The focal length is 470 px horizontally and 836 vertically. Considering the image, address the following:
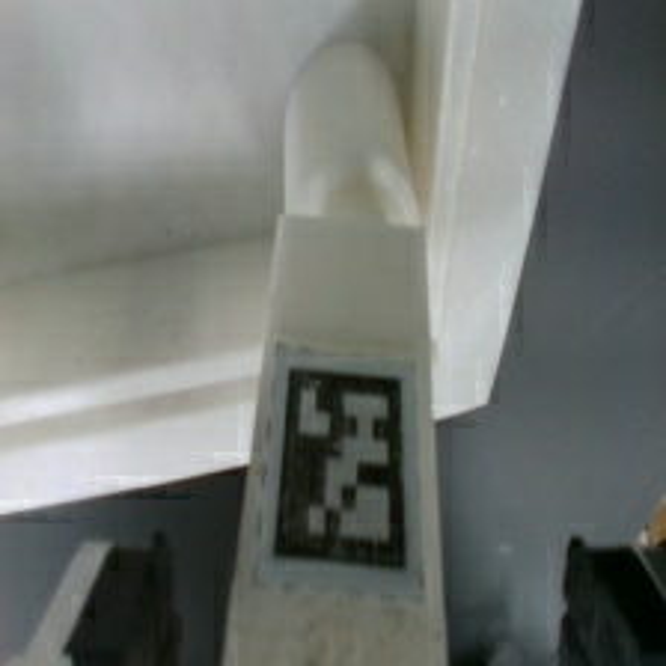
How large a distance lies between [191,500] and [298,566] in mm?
163

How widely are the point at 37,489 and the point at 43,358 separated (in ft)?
0.082

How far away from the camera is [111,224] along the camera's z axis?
0.139m

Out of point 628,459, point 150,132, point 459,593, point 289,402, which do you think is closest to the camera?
point 289,402

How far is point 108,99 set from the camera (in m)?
0.121

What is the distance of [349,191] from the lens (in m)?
0.107

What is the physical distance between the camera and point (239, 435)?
14.5 centimetres

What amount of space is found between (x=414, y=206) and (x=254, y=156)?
48mm

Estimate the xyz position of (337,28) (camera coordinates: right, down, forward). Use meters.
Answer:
(0.000, -0.043, 0.119)

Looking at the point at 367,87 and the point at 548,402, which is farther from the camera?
the point at 548,402

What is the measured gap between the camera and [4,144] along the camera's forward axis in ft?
0.404

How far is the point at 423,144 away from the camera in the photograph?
0.118 meters

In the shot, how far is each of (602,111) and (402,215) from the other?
74 mm

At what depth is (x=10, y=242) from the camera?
0.138 m

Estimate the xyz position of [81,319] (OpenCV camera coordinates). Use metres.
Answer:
(-0.075, -0.001, 0.138)

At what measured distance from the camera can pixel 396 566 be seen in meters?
0.073

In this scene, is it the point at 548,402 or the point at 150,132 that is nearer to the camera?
the point at 150,132

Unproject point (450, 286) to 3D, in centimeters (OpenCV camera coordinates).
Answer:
(3.1, -0.6, 12.8)

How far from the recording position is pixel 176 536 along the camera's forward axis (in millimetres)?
234

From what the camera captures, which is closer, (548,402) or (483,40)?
(483,40)

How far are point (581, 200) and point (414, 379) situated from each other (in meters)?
0.104

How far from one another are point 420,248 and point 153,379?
79mm

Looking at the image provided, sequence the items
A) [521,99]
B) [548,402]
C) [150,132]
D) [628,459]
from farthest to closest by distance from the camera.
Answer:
[628,459] → [548,402] → [150,132] → [521,99]
